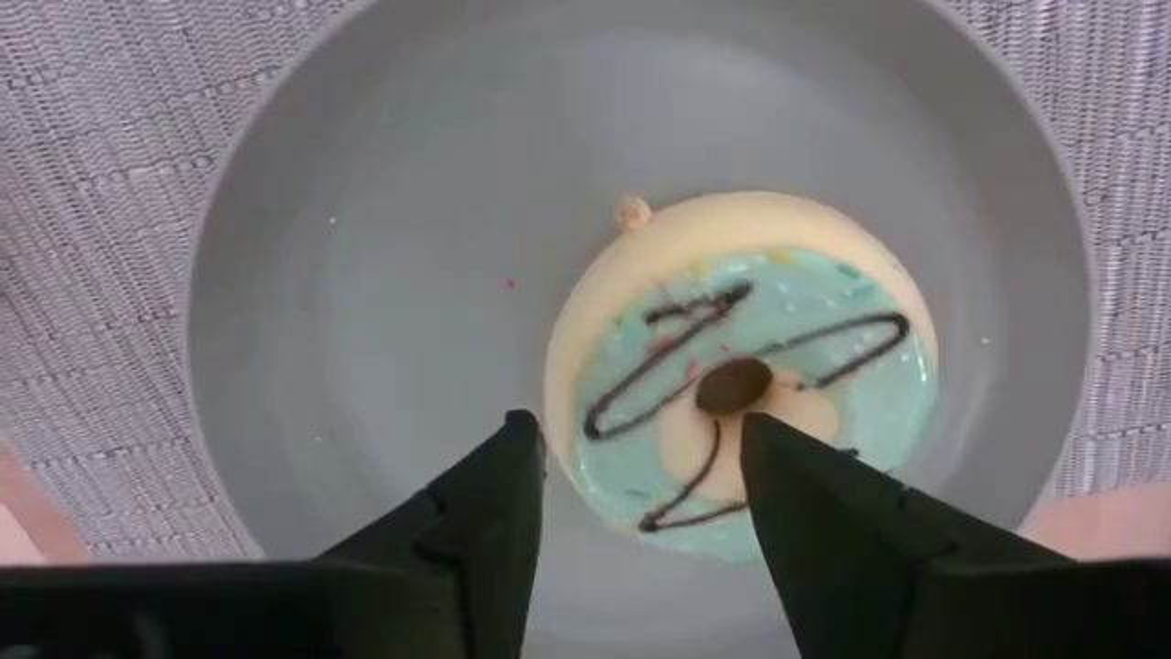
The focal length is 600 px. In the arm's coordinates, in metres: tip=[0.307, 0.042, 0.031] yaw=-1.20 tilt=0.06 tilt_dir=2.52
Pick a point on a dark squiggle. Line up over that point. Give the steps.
Dark squiggle: pixel (718, 304)
Where the gripper would land: (644, 425)
Error right in the picture ~ 0.013 m
Error up in the picture ~ 0.024 m
Picture right, in the arm's axes = (cos(yaw), sin(yaw)) = (cos(-1.20), sin(-1.20)) = (0.362, -0.932)
Picture up, in the arm's axes = (-sin(yaw), cos(yaw)) = (0.932, 0.362)
Move = error right * picture right + error up * picture up = 0.013 * (0.362, -0.932) + 0.024 * (0.932, 0.362) = (0.027, -0.003) m
New position = tip + move = (0.307, 0.042) + (0.027, -0.003) = (0.334, 0.039) m
Distance to move = sqrt(0.027**2 + (-0.003)**2) = 0.027 m
Already lined up (within 0.02 m)? 0.027 >= 0.02, so no
